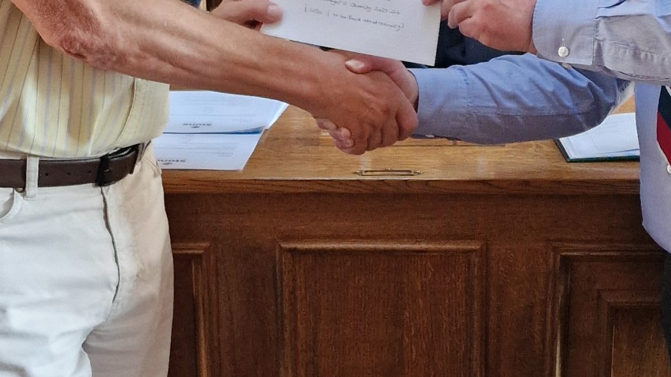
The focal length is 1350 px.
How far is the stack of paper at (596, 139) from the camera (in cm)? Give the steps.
Edge pixels: (559, 146), (637, 134)
Real size ≈ 12.6 cm
Apparent size = √((637 - 559)² + (146 - 134)²) = 79 px
Depth = focal length × real size / apparent size = 1350 × 12.6 / 79 = 215.3 cm
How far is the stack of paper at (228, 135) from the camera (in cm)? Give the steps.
Edge pixels: (168, 109), (283, 112)
Real size ≈ 19.2 cm
Apparent size = √((283 - 168)² + (112 - 109)²) = 115 px
Depth = focal length × real size / apparent size = 1350 × 19.2 / 115 = 225.4 cm
